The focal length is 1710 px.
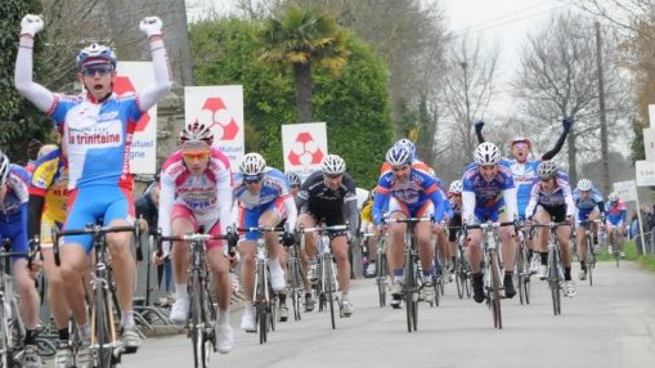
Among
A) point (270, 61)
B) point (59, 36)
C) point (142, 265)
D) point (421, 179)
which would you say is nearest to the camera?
point (421, 179)

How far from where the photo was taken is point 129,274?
11940 mm

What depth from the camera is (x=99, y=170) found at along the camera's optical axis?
1213cm

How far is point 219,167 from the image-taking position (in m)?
14.1

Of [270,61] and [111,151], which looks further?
[270,61]

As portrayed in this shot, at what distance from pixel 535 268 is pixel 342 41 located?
29352 millimetres

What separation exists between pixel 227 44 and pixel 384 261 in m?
37.1

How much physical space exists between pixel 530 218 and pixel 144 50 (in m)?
39.5

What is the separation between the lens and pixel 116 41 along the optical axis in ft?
169

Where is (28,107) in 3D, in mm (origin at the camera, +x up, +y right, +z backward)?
(1334, -5201, -29643)

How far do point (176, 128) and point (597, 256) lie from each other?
752 inches

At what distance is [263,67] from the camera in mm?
56820

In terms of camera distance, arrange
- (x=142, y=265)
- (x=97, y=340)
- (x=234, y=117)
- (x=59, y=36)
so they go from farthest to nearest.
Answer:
1. (x=59, y=36)
2. (x=234, y=117)
3. (x=142, y=265)
4. (x=97, y=340)

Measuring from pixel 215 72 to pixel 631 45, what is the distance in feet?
72.1

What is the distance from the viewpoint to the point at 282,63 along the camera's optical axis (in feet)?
170

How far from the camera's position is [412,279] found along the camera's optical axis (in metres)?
17.7

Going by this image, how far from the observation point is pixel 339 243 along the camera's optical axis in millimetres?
20879

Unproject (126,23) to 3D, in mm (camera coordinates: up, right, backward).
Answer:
(5196, -6509, -55222)

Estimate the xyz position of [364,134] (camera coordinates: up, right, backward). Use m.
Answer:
(1.75, 1.32, -60.28)

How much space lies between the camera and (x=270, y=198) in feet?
62.1

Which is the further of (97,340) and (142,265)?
(142,265)

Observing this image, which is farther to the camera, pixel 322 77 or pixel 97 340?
pixel 322 77

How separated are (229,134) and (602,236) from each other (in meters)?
50.2
